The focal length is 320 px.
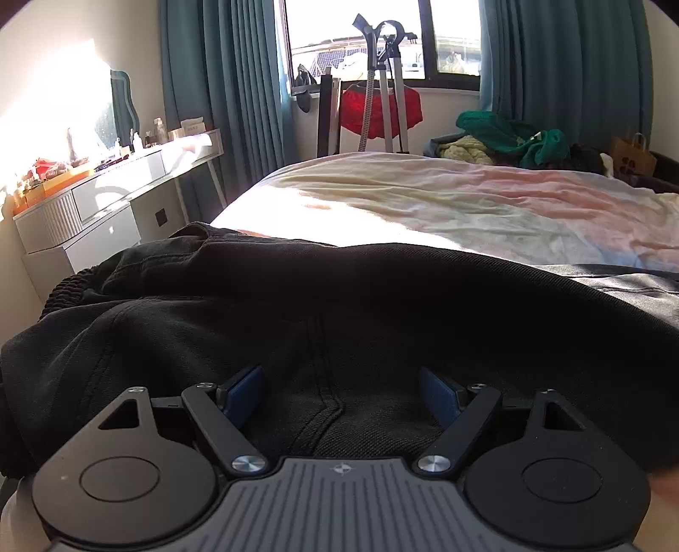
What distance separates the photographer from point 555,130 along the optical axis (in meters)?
1.074

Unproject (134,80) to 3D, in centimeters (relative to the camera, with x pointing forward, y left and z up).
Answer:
(116.4, 117.1, 121.1)

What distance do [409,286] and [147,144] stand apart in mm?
1715

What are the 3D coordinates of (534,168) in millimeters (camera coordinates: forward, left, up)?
(1175, -881, 587)

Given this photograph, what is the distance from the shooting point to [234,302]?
7.68 inches

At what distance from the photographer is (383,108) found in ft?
3.851

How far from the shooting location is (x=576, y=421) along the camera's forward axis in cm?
7.0

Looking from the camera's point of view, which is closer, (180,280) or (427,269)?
(427,269)

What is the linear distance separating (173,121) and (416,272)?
2.067m

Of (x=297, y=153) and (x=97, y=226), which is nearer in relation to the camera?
(x=97, y=226)

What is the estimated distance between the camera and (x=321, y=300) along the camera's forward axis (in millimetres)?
186

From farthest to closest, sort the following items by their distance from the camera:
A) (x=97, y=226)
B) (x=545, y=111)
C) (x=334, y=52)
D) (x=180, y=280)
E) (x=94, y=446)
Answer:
(x=334, y=52) → (x=545, y=111) → (x=97, y=226) → (x=180, y=280) → (x=94, y=446)

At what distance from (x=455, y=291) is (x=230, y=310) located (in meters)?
0.132

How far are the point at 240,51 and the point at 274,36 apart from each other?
21.7 centimetres

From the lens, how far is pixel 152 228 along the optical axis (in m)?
1.580

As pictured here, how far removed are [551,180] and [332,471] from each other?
72.0 cm

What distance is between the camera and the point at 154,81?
1.329 metres

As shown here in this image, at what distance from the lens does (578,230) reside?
39.3 cm

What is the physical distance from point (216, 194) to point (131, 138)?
0.661 m

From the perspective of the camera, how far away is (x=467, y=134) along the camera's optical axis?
1366 millimetres

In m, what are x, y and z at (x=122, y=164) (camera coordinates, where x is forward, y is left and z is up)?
(0.899, 0.826, 0.495)

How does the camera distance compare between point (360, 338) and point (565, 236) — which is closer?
point (360, 338)

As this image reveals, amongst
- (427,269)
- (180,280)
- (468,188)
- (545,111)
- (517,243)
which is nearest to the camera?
(427,269)
